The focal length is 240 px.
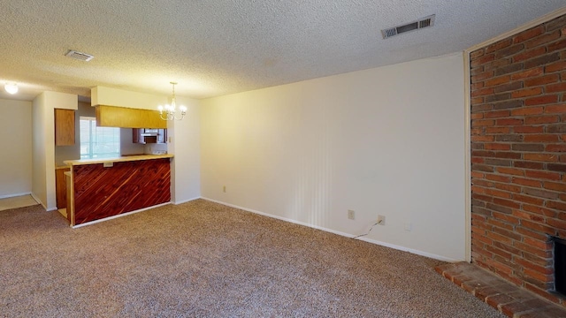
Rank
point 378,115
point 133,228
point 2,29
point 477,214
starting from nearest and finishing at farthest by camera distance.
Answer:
point 2,29 < point 477,214 < point 378,115 < point 133,228

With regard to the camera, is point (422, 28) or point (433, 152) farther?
point (433, 152)

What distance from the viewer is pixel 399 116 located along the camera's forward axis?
2949 mm

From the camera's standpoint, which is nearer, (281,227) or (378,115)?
(378,115)

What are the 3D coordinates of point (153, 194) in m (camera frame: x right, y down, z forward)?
(-2.60, 0.72, 4.86)

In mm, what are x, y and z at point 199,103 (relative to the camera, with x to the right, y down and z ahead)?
(-1866, -1234, 5402)

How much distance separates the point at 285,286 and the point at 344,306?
0.56m

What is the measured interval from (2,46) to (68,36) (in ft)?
2.71

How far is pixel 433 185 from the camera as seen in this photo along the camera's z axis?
2773 millimetres

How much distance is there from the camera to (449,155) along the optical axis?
2664 millimetres

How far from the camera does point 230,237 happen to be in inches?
134

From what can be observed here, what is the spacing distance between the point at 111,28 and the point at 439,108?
3.26 m

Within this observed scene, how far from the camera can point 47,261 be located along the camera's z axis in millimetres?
2689

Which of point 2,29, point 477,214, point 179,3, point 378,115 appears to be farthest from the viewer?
point 378,115

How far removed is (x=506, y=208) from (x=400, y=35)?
1859 mm

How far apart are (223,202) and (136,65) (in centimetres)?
300

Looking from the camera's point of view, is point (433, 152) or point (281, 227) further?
point (281, 227)

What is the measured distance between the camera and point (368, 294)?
215 cm

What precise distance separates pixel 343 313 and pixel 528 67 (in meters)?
2.56

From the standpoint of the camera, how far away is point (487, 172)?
2381 mm

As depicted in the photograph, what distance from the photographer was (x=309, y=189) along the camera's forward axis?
3795 millimetres

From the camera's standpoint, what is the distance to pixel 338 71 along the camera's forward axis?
3238 millimetres

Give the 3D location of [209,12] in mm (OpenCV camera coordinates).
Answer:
(-537, -1065, 1761)
